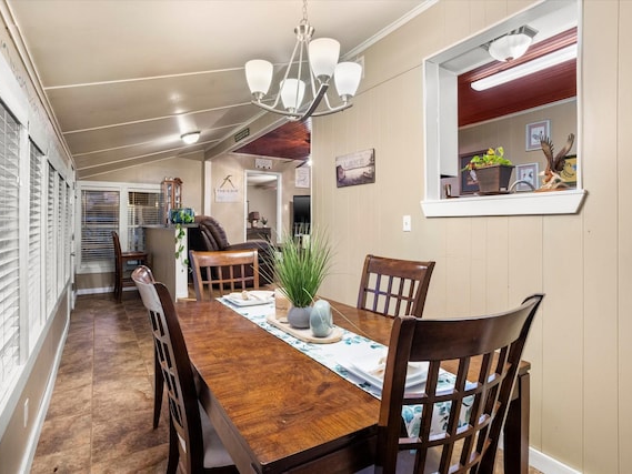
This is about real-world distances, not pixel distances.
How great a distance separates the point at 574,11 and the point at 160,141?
14.3ft

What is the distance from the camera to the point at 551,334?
5.90 feet

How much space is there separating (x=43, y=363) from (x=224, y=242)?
8.20ft

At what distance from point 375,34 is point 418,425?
264 cm

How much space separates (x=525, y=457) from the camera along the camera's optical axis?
1135mm

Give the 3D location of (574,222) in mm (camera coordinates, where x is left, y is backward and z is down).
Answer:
(-1190, -1695, -66)

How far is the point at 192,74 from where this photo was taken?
2.62 m

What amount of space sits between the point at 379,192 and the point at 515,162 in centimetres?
299

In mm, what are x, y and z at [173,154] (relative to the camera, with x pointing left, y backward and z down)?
(2517, -6240, -1451)

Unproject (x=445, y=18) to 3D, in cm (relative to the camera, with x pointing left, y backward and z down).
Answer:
(-78, -220, -132)

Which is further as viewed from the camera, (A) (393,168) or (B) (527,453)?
(A) (393,168)

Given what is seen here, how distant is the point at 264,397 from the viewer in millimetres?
915

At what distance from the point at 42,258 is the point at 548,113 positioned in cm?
522

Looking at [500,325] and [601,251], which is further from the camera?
[601,251]

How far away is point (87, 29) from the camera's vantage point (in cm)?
167

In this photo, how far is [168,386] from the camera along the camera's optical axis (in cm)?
122

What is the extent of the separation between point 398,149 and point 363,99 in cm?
59

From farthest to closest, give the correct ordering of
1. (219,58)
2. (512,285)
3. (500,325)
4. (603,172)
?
(219,58)
(512,285)
(603,172)
(500,325)

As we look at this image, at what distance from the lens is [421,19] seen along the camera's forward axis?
2351 millimetres

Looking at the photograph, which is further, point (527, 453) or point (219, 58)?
point (219, 58)

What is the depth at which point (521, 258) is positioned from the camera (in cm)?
190

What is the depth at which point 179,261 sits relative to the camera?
12.7ft

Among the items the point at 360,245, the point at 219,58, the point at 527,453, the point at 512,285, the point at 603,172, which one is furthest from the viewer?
the point at 360,245
